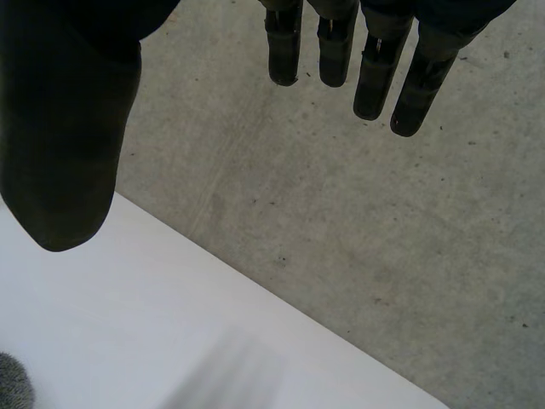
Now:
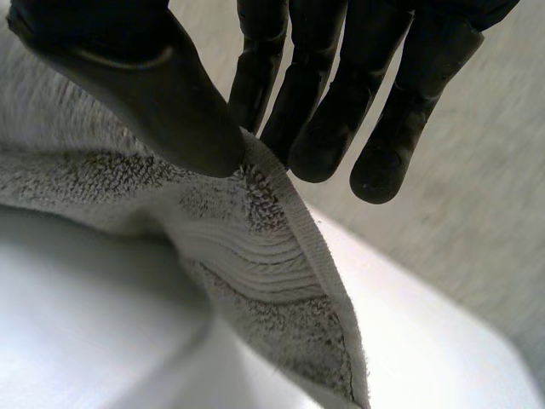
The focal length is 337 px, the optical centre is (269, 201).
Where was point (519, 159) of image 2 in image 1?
[453, 248]
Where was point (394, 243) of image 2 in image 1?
[350, 324]
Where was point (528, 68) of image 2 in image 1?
[454, 170]
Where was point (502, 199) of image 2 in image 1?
[442, 284]
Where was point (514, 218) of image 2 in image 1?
[454, 300]
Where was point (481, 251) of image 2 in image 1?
[428, 331]
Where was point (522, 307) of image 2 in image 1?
[466, 381]
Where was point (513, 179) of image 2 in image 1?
[450, 265]
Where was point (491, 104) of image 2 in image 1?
[427, 199]
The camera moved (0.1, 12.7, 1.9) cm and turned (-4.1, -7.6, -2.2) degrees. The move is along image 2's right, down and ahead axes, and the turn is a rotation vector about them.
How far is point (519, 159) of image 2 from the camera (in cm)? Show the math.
Same point in image 1: (453, 248)
Lens distortion: small
Without the rotation = (453, 248) rotated by (4.1, 7.6, 2.2) degrees = (512, 235)
Shift in y = 235 − 159 = 76 px
Pixels from centre = 235 − 201 = 34 px
Depth = (focal length × move down − pixels from centre × move ahead) / shift = (337 × 12.7 − 34 × 1.9) / 76 = (4279.9 − 64.6) / 76 = 4215.3 / 76 = 55.5 cm
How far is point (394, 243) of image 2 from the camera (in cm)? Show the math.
Same point in image 1: (350, 324)
Lens distortion: small
Without the rotation = (350, 324) rotated by (4.1, 7.6, 2.2) degrees = (392, 306)
Shift in y = 306 − 243 = 63 px
Pixels from centre = 306 − 201 = 105 px
Depth = (focal length × move down − pixels from centre × move ahead) / shift = (337 × 12.7 − 105 × 1.9) / 63 = (4279.9 − 199.5) / 63 = 4080.4 / 63 = 64.8 cm
